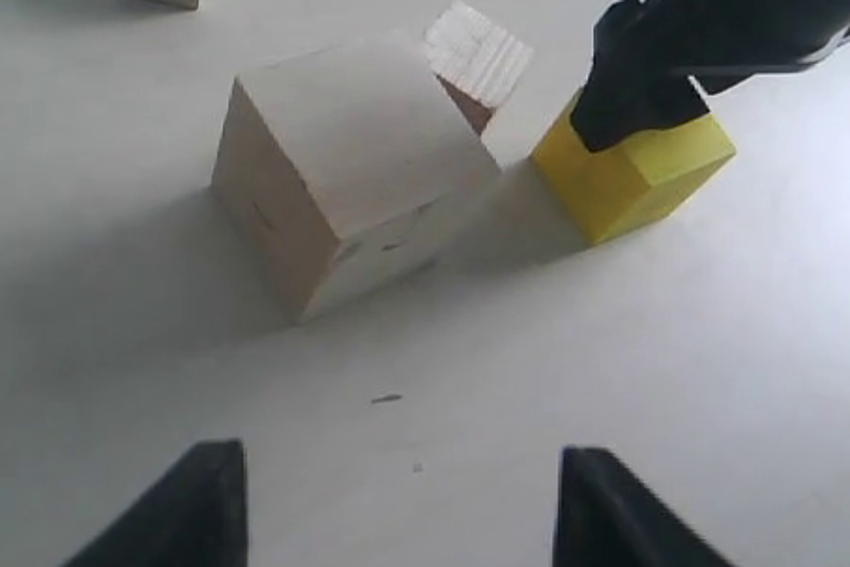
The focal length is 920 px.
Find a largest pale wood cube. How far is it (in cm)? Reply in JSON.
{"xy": [351, 167], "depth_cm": 34.6}
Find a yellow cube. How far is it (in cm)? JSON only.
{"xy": [620, 188], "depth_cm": 43.2}
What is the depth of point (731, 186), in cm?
51.3
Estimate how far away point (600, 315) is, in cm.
44.6
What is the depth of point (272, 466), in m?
0.364
